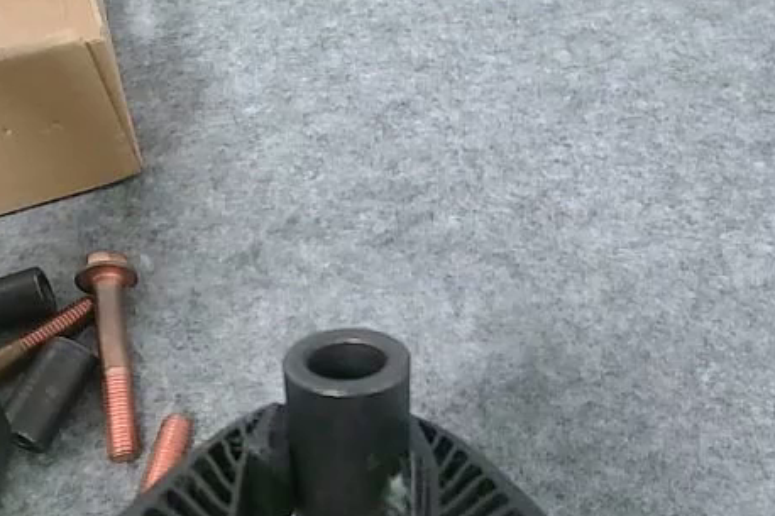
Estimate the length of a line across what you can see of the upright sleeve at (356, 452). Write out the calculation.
Actual size ≈ 1.8 cm
Endpoints: (292, 455), (409, 451)
Size in pixels = √((409 − 292)² + (455 − 451)²) = 117 px
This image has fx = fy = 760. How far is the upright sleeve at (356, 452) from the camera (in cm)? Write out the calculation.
Depth = focal length × actual size / size in pixels = 760 × 1.8 / 117 = 11.7 cm
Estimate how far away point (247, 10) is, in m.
0.364
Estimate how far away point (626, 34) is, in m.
0.354
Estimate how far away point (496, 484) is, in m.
0.108
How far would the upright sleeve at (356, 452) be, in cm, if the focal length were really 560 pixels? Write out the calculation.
Depth = focal length × actual size / size in pixels = 560 × 1.8 / 117 = 8.6 cm
